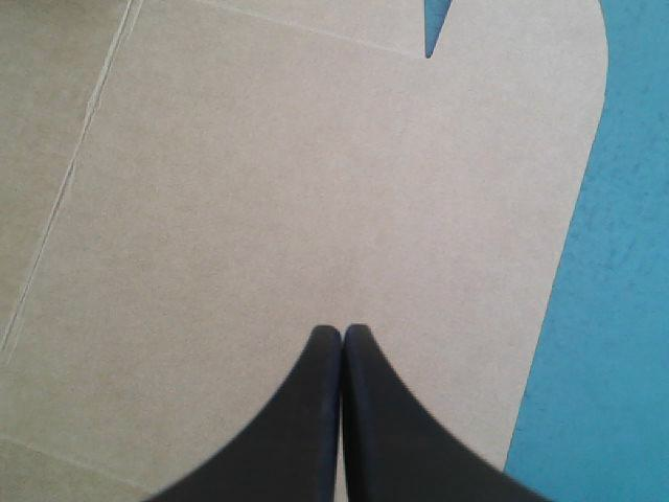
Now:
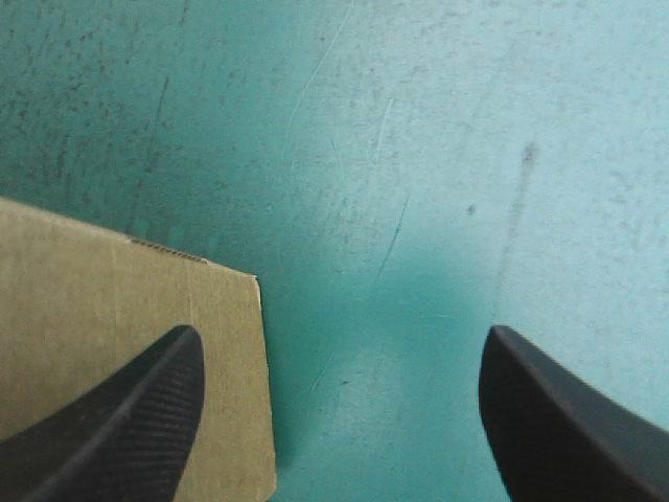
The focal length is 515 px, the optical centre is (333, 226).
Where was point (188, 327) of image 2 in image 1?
on the gripper
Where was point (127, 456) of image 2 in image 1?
on the gripper
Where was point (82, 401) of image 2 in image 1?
on the gripper
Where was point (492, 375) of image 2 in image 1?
on the gripper
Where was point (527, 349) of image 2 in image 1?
on the gripper
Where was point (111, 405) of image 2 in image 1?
on the gripper
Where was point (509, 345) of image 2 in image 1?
on the gripper
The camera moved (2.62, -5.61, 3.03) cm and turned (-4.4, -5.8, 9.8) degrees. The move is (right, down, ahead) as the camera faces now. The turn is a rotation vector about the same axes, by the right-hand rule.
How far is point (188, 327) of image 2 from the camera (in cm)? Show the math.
Same point in image 1: it moves with the camera, so can't triangulate
Depth ≈ 11.6 cm
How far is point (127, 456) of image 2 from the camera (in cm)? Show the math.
Same point in image 1: it moves with the camera, so can't triangulate
Depth ≈ 8.3 cm
